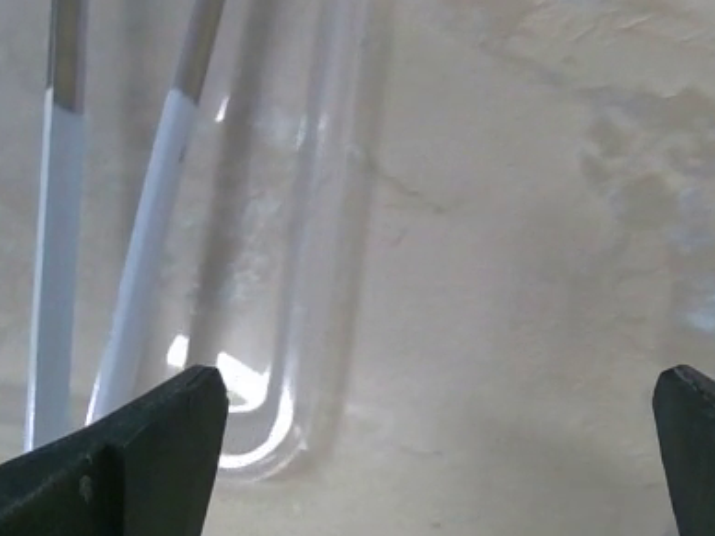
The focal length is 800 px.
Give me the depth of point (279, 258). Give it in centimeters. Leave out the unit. 27.8
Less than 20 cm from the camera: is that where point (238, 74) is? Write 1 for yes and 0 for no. 0
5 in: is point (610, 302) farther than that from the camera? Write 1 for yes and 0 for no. 1
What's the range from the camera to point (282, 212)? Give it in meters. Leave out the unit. 0.281
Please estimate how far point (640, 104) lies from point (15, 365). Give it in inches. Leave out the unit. 9.3
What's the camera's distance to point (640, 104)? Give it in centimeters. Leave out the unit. 25.7
